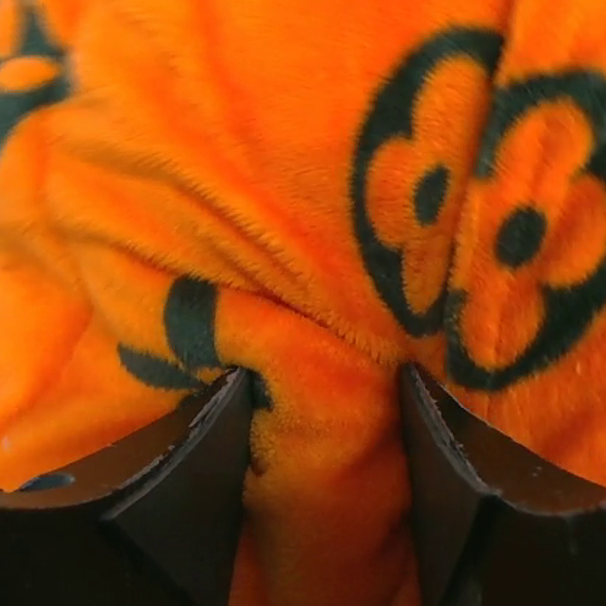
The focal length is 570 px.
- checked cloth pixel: not in the image
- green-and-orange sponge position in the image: not visible
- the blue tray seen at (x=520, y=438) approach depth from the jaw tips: not found
